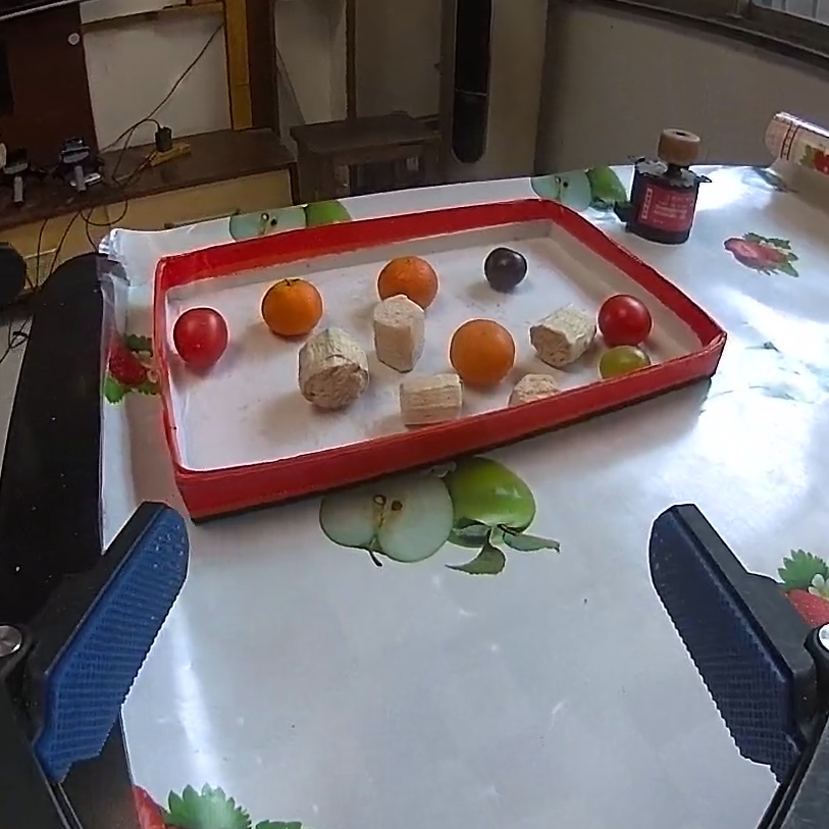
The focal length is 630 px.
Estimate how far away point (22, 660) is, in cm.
6.2
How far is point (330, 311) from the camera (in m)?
0.391
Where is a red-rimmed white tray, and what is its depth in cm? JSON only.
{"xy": [243, 435], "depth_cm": 30.0}
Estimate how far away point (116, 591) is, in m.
0.082
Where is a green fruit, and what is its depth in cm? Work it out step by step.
Position in the image: (486, 496)
Opposite edges: (448, 490), (533, 496)
Size in the image = sqrt((533 - 448)^2 + (496 - 490)^2) = 85 px
True size ≈ 3.9 cm
Depth = focal length * true size / size in the image = 630 * 3.9 / 85 = 28.9 cm
